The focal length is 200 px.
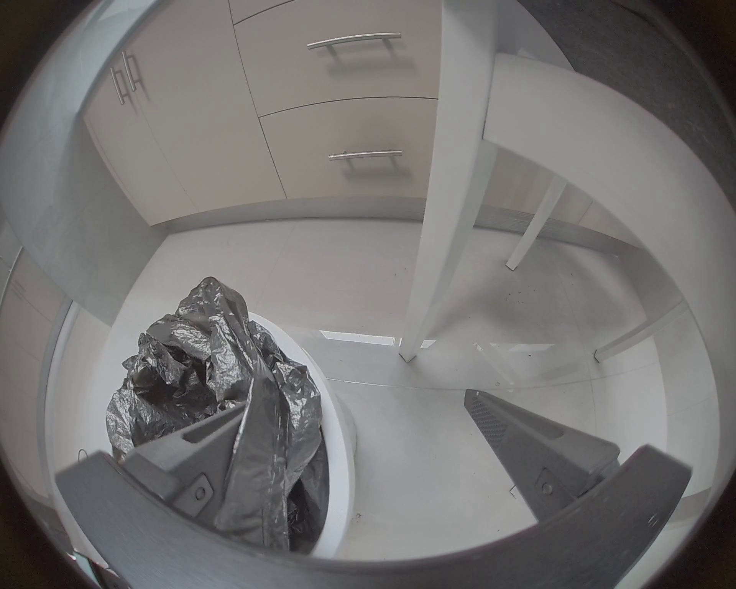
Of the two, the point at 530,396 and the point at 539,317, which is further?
the point at 539,317

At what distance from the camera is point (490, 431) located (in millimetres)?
66

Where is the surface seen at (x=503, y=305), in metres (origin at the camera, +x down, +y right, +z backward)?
(0.024, 0.311, -0.402)

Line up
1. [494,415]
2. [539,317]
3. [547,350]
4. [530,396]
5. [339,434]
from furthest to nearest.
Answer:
[539,317], [547,350], [530,396], [339,434], [494,415]

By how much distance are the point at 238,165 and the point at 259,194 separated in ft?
0.333

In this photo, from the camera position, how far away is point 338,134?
1.114 feet

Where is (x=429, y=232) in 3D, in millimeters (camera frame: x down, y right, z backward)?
(-41, 40, -124)

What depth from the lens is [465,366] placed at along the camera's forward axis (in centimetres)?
34.2

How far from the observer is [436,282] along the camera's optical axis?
0.485ft

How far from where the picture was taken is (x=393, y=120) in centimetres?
30.5

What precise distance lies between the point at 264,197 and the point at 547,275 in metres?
0.829

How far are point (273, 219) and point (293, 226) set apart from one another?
10.3 centimetres

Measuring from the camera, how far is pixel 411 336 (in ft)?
0.852

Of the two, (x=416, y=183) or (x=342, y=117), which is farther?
(x=416, y=183)

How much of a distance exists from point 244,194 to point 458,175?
0.612 m

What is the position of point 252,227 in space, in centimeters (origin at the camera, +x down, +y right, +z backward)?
(-23.8, -41.3, -62.3)

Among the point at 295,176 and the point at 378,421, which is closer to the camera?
the point at 378,421

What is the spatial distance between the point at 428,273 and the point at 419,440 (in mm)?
296

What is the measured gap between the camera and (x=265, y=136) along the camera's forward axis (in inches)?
13.51

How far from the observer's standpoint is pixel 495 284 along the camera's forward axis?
0.432 meters

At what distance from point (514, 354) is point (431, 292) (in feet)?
1.084

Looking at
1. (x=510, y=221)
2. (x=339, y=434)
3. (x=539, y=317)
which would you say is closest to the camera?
(x=339, y=434)

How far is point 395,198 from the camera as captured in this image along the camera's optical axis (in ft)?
1.636
